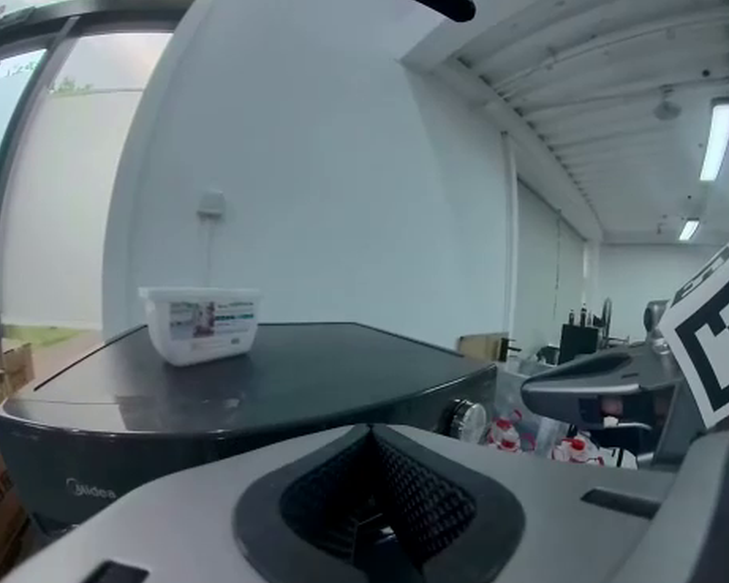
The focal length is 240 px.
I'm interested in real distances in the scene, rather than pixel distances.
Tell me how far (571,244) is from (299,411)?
4.536 meters

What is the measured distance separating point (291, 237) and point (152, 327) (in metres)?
0.725

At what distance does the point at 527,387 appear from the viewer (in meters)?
0.162

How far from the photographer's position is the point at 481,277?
4.981ft

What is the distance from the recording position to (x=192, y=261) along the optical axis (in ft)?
2.419

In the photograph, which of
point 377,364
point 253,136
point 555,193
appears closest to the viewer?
point 377,364

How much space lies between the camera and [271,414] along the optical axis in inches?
6.70

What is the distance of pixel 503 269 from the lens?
5.501 ft

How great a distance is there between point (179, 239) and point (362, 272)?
2.408 ft

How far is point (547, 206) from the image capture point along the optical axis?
8.387 ft

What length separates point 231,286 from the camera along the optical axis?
0.807m

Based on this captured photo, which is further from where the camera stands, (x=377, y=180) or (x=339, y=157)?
(x=377, y=180)

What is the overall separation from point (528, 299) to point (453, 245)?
5.269 ft

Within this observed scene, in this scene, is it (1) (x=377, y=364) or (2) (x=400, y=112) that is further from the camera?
(2) (x=400, y=112)

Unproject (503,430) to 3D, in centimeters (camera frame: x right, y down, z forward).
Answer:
(73.6, 72.7, 103.1)

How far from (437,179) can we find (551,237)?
239.4cm

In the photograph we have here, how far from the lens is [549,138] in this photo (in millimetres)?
1853

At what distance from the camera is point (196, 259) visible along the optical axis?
2.445 feet

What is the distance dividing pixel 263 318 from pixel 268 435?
779 millimetres

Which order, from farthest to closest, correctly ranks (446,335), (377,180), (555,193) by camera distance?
(555,193), (446,335), (377,180)

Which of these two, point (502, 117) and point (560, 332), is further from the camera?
point (560, 332)

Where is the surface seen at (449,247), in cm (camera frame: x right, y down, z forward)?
(49.6, -26.3, 134.3)

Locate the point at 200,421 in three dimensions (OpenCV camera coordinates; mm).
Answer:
(-124, 95, 144)
